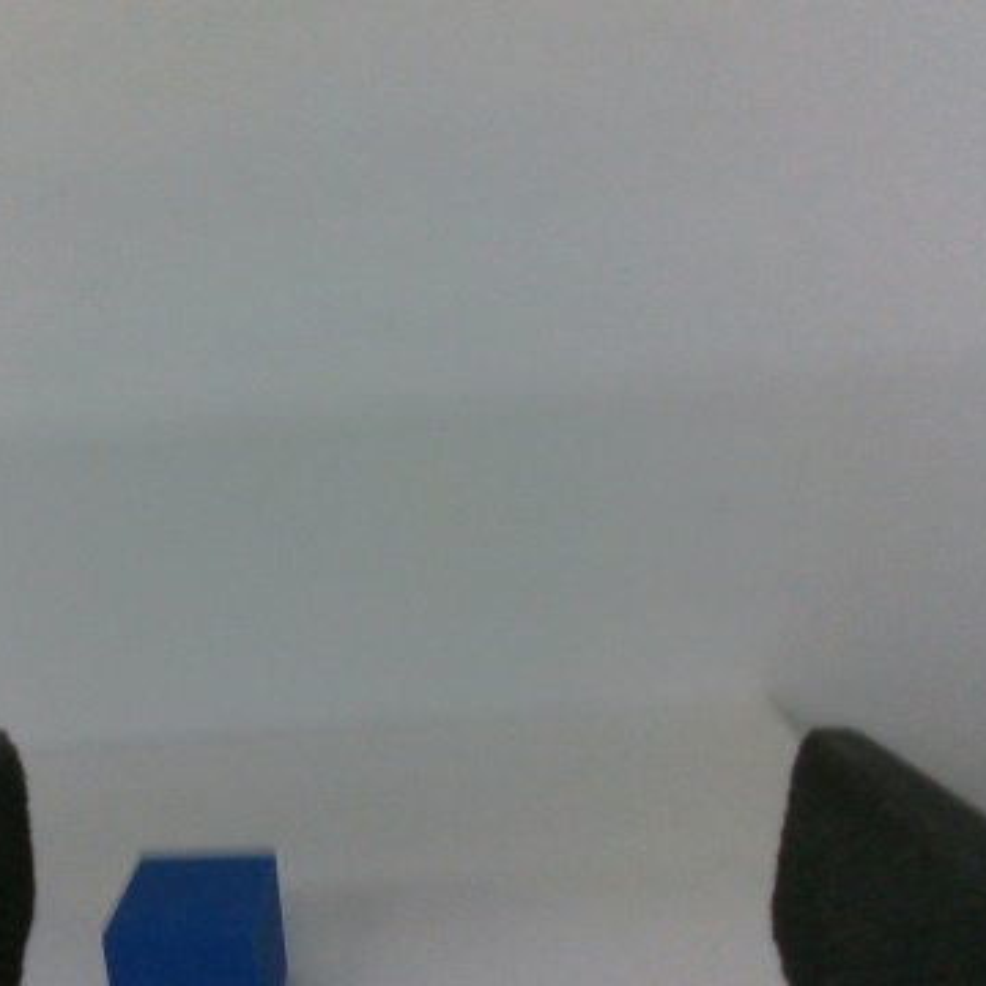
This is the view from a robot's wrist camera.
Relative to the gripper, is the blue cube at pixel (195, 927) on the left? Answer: Yes
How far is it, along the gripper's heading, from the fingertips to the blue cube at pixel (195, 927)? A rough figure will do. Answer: About 23 cm
